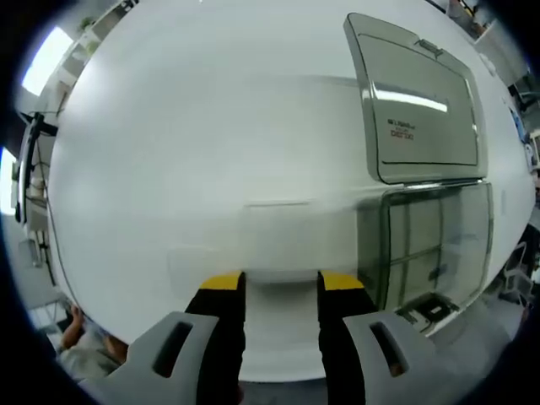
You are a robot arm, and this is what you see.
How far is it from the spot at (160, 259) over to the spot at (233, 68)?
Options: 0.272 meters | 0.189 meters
0.189 meters
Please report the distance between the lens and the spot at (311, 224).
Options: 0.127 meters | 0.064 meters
0.127 meters
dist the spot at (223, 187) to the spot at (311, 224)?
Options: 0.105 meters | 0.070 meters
0.070 meters
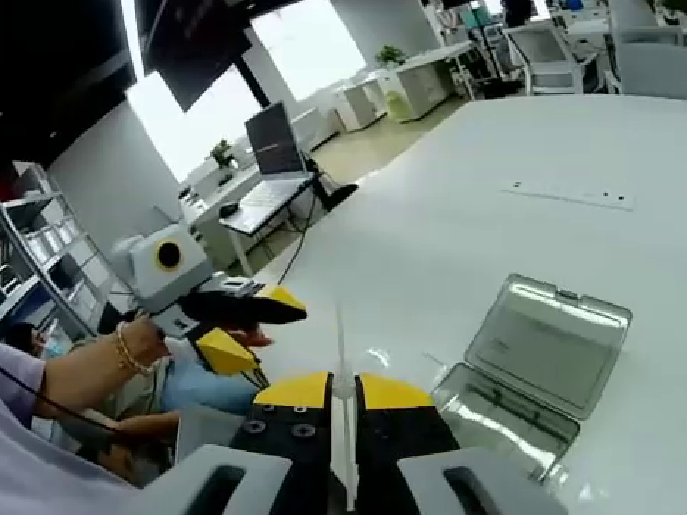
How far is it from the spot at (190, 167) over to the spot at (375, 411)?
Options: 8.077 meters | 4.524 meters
4.524 meters
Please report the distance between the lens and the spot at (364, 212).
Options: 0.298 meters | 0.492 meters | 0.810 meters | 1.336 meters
0.810 meters
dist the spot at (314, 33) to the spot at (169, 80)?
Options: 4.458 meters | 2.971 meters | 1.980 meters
4.458 meters
